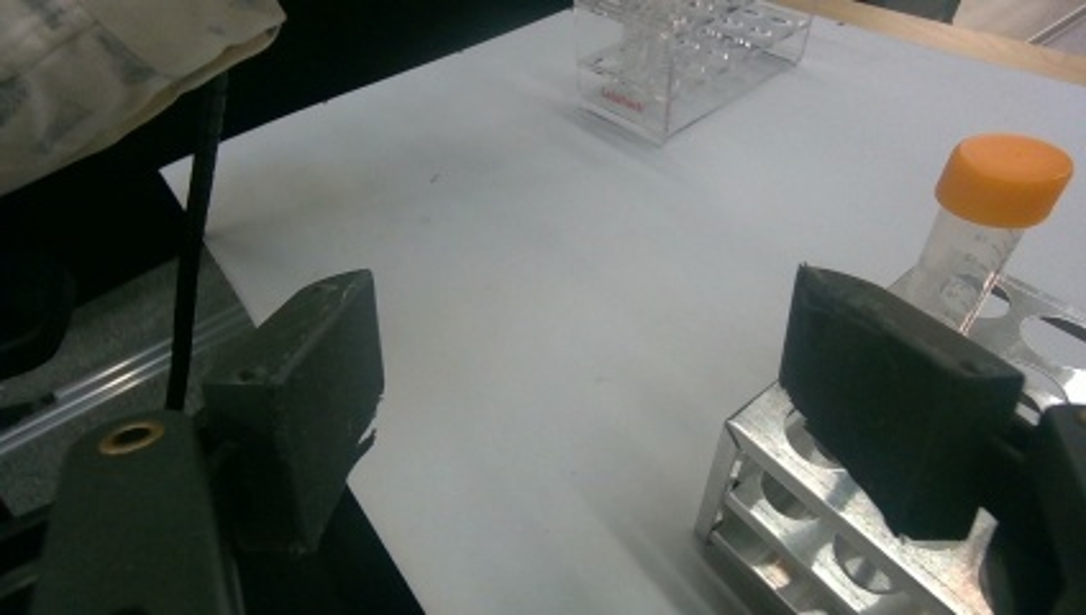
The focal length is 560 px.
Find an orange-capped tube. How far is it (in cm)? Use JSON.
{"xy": [1007, 172], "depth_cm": 11.2}
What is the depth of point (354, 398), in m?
0.09
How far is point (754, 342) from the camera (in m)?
0.25
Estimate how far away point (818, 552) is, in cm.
14.4
